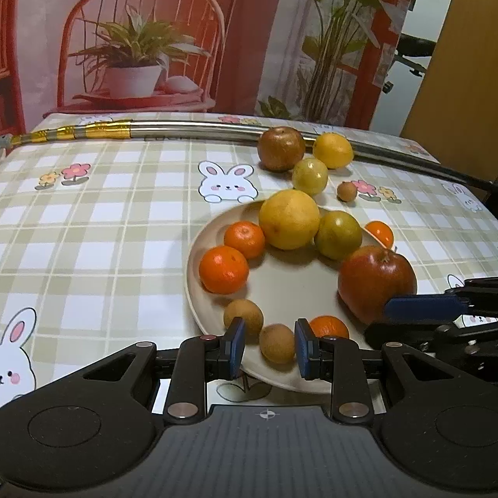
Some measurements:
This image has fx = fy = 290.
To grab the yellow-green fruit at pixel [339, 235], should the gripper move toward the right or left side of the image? right
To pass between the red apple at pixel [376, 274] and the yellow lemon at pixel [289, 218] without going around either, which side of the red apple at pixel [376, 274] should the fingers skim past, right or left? left
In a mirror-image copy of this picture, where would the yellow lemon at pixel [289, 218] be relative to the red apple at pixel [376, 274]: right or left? right
